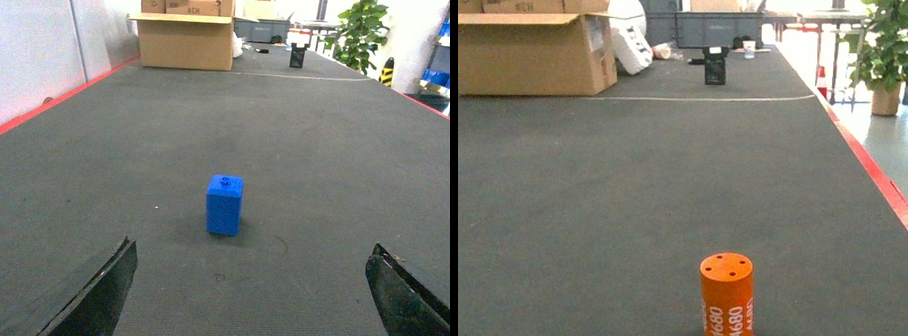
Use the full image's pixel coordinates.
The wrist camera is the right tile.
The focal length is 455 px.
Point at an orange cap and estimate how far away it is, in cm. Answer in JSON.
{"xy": [728, 301], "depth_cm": 37.4}
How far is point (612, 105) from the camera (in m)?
1.350
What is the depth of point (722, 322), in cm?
38.4
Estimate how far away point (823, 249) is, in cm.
57.2
